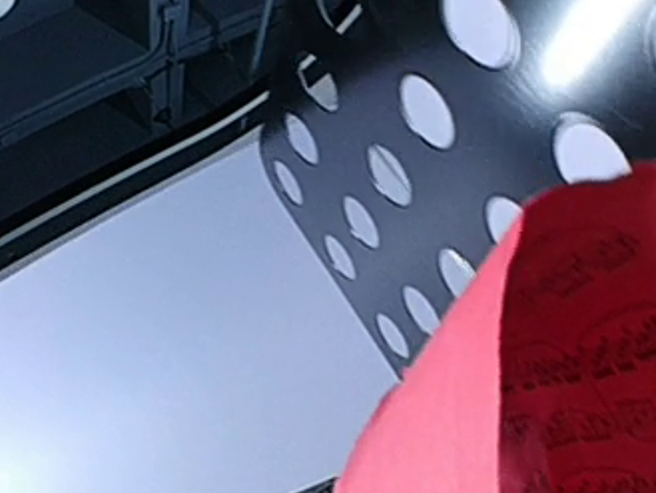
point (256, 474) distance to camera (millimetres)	802
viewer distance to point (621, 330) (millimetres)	156
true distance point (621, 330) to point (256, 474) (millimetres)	714
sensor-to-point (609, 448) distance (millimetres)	184
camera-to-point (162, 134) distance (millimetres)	3421
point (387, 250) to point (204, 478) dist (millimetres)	620
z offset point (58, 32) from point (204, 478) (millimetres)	2293
